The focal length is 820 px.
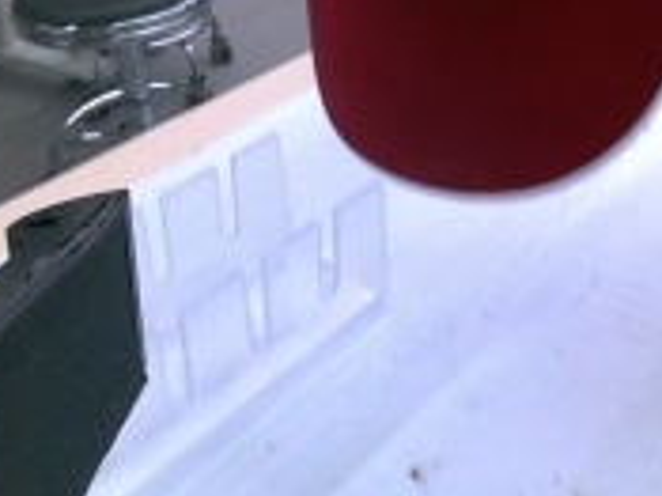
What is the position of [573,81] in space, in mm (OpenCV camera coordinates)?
(72, -50, 238)

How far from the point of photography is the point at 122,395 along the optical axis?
0.315 feet

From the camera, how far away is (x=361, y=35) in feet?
0.84

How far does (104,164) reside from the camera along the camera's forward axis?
20.97 inches

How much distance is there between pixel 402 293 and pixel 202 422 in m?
0.11

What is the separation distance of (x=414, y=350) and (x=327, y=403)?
1.81 inches

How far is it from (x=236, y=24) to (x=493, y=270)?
1.94 metres

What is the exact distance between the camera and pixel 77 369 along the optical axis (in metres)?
0.09

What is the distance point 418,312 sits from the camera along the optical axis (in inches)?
14.92

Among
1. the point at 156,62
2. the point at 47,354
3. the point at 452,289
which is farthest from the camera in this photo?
the point at 156,62

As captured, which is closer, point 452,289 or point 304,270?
point 304,270

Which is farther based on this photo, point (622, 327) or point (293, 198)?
point (293, 198)

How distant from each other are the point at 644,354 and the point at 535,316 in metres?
0.05

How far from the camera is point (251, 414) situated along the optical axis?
13.40 inches

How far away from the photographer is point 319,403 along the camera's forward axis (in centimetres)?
34.2

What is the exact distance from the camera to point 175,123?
57.0cm

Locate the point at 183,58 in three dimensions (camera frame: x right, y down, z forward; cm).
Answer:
(-35.3, -45.9, 198.7)

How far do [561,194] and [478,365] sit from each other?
0.439 ft

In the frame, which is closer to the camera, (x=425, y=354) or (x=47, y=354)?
(x=47, y=354)

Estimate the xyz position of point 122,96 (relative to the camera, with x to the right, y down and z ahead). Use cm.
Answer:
(-40.2, -29.6, 161.1)

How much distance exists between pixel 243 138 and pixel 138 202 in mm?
95

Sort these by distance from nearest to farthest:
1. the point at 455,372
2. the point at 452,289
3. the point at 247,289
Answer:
the point at 247,289, the point at 455,372, the point at 452,289

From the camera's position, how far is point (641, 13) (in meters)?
0.23
